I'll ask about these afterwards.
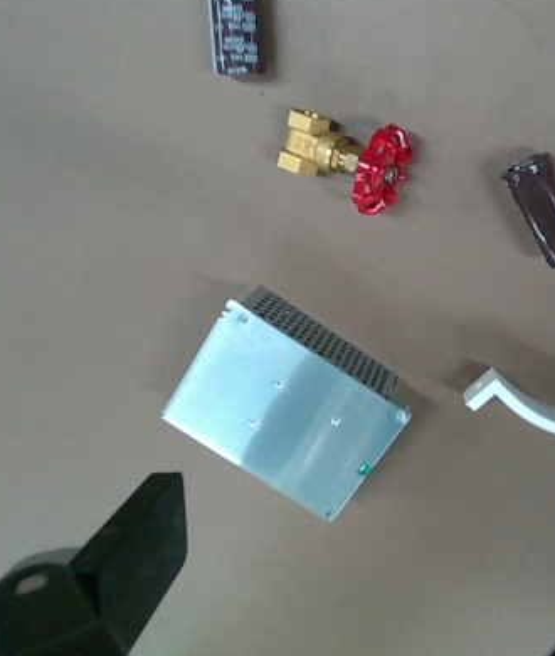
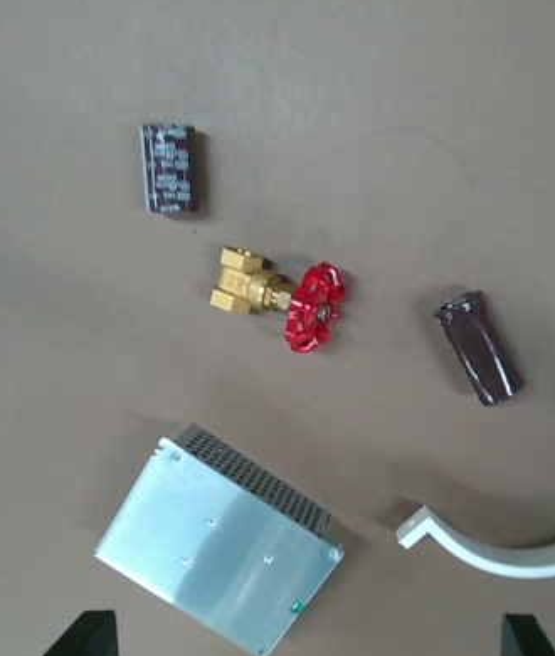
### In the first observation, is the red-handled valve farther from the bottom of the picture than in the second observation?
yes

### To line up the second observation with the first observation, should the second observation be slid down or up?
up

